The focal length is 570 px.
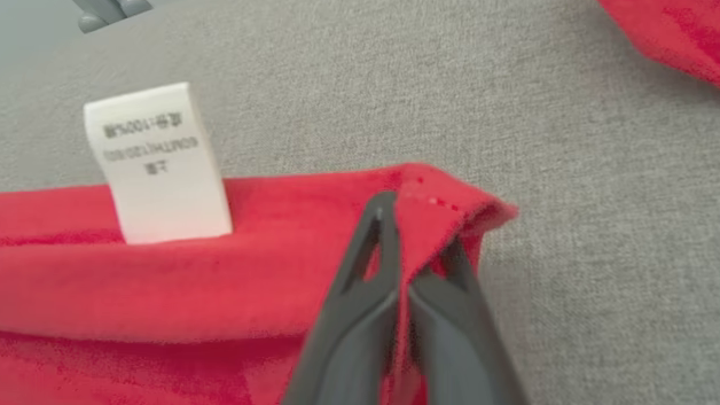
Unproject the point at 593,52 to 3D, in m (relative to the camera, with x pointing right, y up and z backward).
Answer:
(0.075, 0.048, -0.175)

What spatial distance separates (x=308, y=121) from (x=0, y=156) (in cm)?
20.2

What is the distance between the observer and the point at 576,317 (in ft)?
0.445

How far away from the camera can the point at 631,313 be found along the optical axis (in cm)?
13.1

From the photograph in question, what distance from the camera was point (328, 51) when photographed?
0.773 ft

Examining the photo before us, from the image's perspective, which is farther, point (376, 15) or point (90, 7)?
point (90, 7)

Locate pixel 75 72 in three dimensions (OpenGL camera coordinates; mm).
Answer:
(-171, 78, -342)

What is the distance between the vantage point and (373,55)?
221mm

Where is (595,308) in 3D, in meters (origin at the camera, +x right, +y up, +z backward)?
(0.056, -0.025, -0.135)

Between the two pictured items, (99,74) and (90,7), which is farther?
(90,7)

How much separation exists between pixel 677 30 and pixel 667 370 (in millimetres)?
85

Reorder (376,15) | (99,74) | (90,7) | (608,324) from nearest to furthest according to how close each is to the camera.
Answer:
1. (608,324)
2. (376,15)
3. (99,74)
4. (90,7)

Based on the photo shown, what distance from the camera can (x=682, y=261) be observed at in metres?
0.132

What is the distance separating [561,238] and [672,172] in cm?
3.3

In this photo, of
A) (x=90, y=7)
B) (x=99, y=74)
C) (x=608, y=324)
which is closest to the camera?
(x=608, y=324)

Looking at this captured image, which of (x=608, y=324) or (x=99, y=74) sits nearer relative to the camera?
(x=608, y=324)

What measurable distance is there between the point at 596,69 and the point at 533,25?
0.033m

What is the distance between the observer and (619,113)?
15.9 cm

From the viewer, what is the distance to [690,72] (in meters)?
0.142

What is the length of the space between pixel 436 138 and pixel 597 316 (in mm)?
75

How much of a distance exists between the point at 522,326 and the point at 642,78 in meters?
0.083

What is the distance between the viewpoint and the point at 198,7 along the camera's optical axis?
33.3 cm

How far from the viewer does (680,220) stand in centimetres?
13.6
